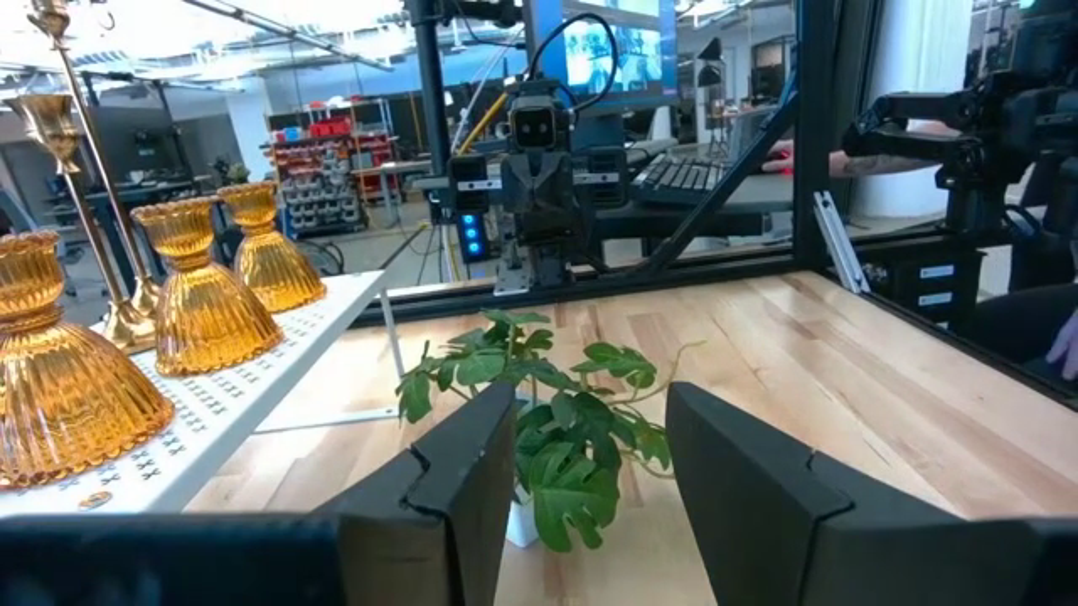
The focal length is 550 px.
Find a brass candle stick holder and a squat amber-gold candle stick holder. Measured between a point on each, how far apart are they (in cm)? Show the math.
Brass candle stick holder: at (272, 266), depth ≈ 40.4 cm
Squat amber-gold candle stick holder: at (219, 329), depth ≈ 31.3 cm
Difference in the image plane ≈ 4.6 cm
Depth difference = 40.4 − 31.3 = 9.1 cm
Distance = √(difference in the image plane² + depth difference²) = √(4.6² + 9.1²) = 10.2 cm
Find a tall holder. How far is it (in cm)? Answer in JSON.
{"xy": [54, 27], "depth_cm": 39.2}
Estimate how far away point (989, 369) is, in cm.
47.2
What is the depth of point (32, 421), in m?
0.21
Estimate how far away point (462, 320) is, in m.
0.75
